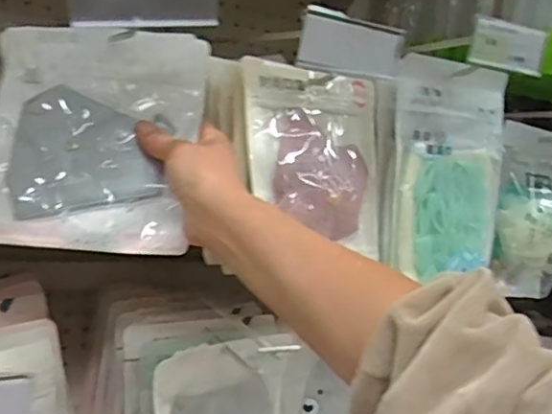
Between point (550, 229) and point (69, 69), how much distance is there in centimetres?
57.7

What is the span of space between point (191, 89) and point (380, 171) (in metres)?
0.206

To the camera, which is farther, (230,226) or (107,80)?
(107,80)

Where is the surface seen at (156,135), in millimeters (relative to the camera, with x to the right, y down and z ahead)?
(-95, -57, 483)

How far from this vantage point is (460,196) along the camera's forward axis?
625mm

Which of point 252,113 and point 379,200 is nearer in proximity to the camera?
point 252,113

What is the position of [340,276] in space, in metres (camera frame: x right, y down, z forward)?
(0.040, 0.043, 0.367)

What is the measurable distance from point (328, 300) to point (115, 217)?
8.19 inches

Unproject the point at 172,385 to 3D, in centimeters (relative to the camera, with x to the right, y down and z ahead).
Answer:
(-9.7, 16.9, 57.0)

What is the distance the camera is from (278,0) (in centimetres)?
86.2

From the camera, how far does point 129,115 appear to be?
0.506 m

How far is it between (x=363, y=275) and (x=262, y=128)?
194 millimetres

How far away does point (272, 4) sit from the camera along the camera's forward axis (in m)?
0.856

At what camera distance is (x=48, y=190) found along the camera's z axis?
489 mm

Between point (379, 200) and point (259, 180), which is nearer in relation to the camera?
point (259, 180)

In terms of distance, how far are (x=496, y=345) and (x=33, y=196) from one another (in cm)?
36.8

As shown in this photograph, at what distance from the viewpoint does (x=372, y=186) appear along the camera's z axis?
1.964ft

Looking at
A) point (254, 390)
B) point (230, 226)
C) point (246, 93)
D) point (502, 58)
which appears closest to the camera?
point (230, 226)

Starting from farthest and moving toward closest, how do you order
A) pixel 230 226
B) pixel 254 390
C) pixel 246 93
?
pixel 254 390 > pixel 246 93 > pixel 230 226

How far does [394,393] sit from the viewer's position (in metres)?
0.285

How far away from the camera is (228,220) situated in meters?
0.410

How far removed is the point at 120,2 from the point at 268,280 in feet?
0.698

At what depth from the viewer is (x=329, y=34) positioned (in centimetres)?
46.3
